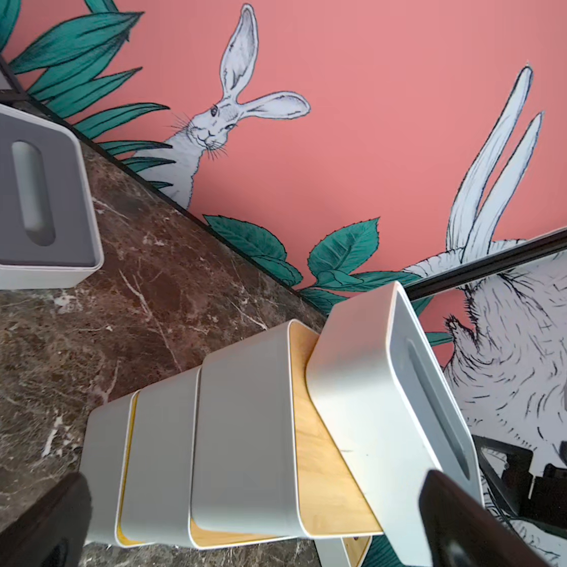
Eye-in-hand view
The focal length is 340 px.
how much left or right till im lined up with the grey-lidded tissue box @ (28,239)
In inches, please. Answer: left: 9.0
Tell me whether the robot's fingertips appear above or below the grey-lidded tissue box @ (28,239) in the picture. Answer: below
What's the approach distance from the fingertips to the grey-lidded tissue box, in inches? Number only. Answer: 10.9
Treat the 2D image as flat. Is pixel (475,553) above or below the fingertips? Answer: below
